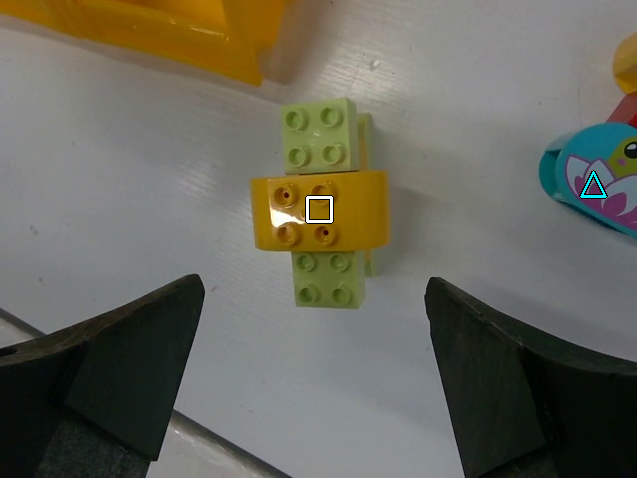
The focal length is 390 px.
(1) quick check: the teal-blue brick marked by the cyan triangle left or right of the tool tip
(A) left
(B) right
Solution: (B)
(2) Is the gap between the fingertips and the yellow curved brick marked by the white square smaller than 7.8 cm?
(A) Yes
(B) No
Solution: (A)
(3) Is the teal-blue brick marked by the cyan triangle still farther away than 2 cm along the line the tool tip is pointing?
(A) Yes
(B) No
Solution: (A)
